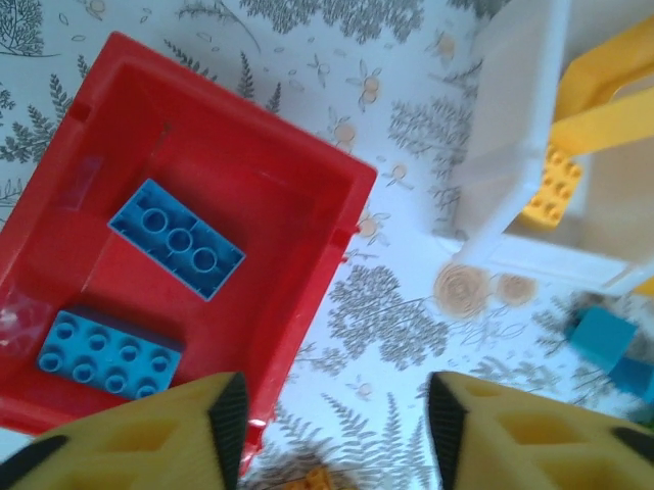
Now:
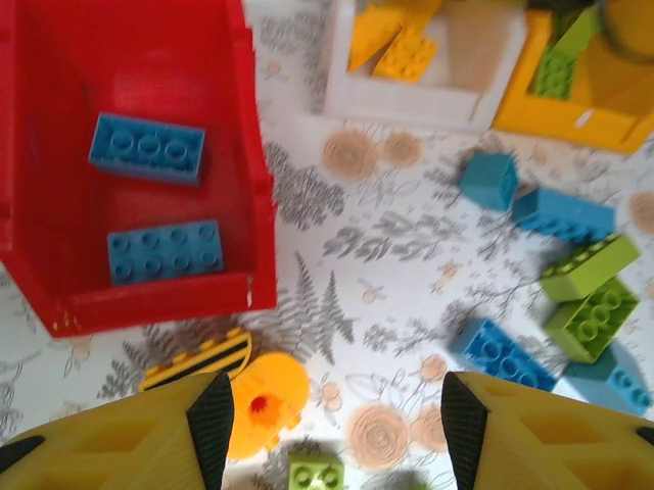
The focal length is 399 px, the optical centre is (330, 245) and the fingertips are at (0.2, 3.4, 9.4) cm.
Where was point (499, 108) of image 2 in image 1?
[645, 281]
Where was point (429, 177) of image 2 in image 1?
[537, 319]
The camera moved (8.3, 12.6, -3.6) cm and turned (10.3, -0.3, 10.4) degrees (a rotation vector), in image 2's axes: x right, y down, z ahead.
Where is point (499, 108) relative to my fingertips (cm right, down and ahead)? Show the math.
In image 1: (645, 281)
Lens distortion: small
With the camera's turn undone = (645, 281) rotated by (-10.3, 0.3, -10.4) degrees = (663, 295)
Shift in y = 295 - 108 = 187 px
Pixels from centre = 295 - 245 = 50 px
Depth = (focal length * move down - pixels from centre * move ahead) / shift = (399 * 12.6 - 50 * (-3.6)) / 187 = (5027.4 - (-180)) / 187 = 5207.4 / 187 = 27.8 cm
Right of the camera = (x - centre x) * depth / focal length = (499 - 330) * 27.8 / 399 = 11.8 cm
Down from the camera = (y - centre y) * depth / focal length = (108 - 245) * 27.8 / 399 = -9.5 cm
Offset = (right, down, depth) - fingertips = (11.8, -9.5, 27.8) - (0.2, 3.4, 9.4) = (11.6, -12.9, 18.4) cm
Between the fingers? no
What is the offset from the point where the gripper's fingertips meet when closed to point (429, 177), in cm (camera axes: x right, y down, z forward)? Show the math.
In image 1: (537, 319)
Lens distortion: small
With the camera's turn undone = (537, 319) rotated by (-10.3, 0.3, -10.4) degrees = (566, 355)
Shift in y = 355 - 177 = 178 px
Pixels from centre = 355 - 245 = 110 px
Depth = (focal length * move down - pixels from centre * move ahead) / shift = (399 * 12.6 - 110 * (-3.6)) / 178 = (5027.4 - (-396)) / 178 = 5423.4 / 178 = 30.5 cm
Right of the camera = (x - centre x) * depth / focal length = (429 - 330) * 30.5 / 399 = 7.6 cm
Down from the camera = (y - centre y) * depth / focal length = (177 - 245) * 30.5 / 399 = -5.2 cm
Offset = (right, down, depth) - fingertips = (7.6, -5.2, 30.5) - (0.2, 3.4, 9.4) = (7.4, -8.6, 21.1) cm
Between the fingers? no
